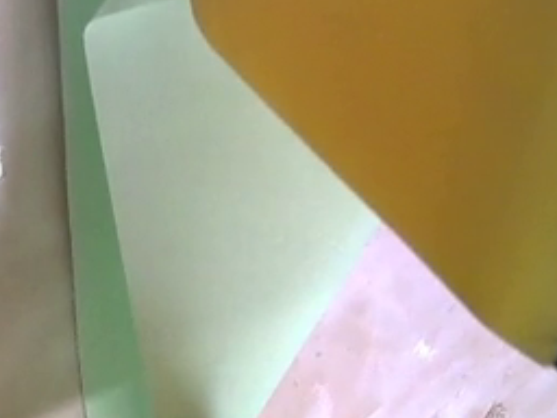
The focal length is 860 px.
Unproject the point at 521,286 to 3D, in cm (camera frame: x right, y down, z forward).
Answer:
(1.3, 0.4, 4.9)

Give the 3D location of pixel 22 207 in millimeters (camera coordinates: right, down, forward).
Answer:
(-26, 0, 87)

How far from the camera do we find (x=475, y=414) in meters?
0.200

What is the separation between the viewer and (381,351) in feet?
0.509

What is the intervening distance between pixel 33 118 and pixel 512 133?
0.170ft

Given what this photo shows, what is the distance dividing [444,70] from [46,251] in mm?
54

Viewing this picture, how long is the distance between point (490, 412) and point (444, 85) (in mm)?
168

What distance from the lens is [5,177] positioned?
8.4 cm

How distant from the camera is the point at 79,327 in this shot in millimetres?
99

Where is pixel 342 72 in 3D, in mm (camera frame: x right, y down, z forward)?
(5, -10, 61)

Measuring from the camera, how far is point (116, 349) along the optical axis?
10.6cm

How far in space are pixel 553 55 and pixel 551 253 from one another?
1.1 cm

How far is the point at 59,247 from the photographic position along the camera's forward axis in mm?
93

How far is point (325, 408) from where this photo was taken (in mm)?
148

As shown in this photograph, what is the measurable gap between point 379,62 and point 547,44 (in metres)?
0.014

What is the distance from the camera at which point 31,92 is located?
0.082m

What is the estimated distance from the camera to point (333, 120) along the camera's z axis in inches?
2.47
